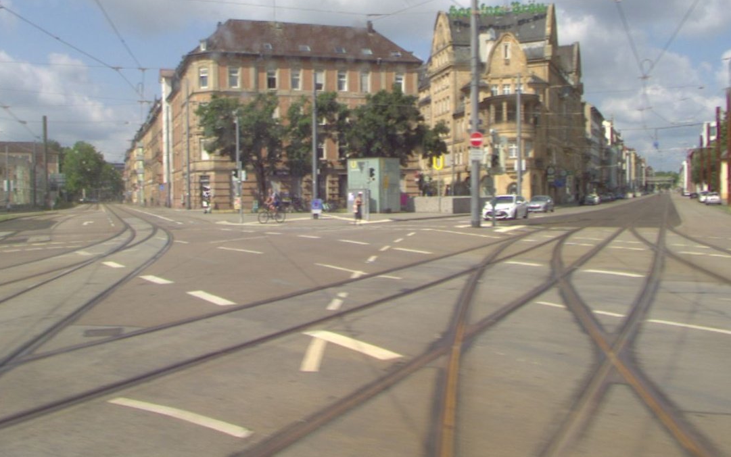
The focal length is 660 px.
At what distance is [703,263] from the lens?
14472 mm

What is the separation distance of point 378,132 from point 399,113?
8.45 feet

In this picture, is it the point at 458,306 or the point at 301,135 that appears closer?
the point at 458,306

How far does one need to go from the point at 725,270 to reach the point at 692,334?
6.72 metres

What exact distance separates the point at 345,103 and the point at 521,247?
54455mm

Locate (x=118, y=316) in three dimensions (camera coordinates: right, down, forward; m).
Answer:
(-3.08, 1.06, 8.04)

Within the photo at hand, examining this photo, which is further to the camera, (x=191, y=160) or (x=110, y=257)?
(x=191, y=160)

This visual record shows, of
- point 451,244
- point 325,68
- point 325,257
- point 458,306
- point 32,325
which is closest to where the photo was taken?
point 32,325

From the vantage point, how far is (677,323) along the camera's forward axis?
7871 millimetres

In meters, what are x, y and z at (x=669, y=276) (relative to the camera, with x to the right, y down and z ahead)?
(5.28, 0.79, 12.26)

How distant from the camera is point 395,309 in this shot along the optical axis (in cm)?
863

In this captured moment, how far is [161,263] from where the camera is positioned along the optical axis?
14.5m

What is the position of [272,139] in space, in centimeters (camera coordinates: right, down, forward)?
(-834, -763, 5847)

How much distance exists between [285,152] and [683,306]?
2429 inches

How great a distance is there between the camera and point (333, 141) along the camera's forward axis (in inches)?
2790

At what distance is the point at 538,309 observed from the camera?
8732 millimetres

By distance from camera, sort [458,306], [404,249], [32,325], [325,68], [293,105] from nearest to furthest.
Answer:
[32,325], [458,306], [404,249], [293,105], [325,68]

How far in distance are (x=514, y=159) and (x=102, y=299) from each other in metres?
70.8

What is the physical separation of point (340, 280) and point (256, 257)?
3.95m

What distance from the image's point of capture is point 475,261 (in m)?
14.8

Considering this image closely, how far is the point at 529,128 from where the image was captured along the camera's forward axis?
7700cm

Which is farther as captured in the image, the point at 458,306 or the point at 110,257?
the point at 110,257

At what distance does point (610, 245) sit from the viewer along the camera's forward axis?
1919 centimetres
